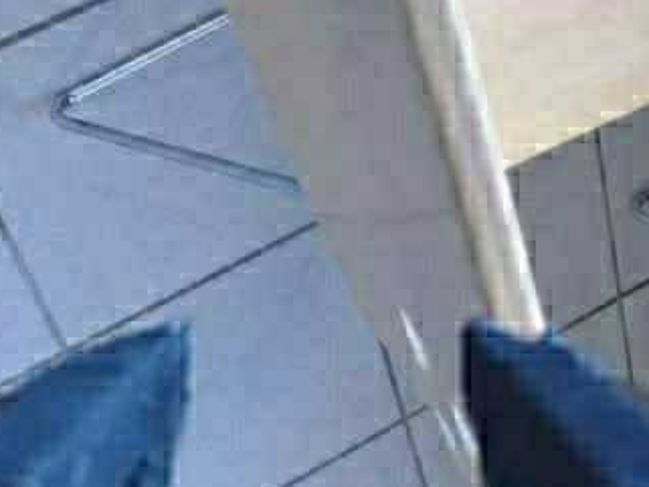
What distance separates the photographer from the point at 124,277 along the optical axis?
3.452 ft

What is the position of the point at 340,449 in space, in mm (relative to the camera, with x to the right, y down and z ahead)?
(15, 191, 1235)

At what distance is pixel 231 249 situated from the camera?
3.554 ft

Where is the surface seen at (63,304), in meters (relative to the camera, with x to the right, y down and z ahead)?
(-0.201, 0.047, 1.038)

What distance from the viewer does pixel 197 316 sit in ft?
3.62

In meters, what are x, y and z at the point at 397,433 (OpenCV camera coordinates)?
(0.069, 0.179, 1.259)

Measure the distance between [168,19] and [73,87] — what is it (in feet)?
0.28

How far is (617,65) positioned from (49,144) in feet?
1.40

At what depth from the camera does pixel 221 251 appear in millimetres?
1080

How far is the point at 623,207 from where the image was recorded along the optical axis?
4.128 feet

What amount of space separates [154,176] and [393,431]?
0.38m

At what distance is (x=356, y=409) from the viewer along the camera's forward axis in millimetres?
1221

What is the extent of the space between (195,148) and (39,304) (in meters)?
0.17

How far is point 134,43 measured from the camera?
0.97 m

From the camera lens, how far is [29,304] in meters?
1.02

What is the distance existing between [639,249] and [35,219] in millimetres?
597

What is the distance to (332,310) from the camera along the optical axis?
3.798 ft

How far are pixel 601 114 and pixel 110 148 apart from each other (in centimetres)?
40.1
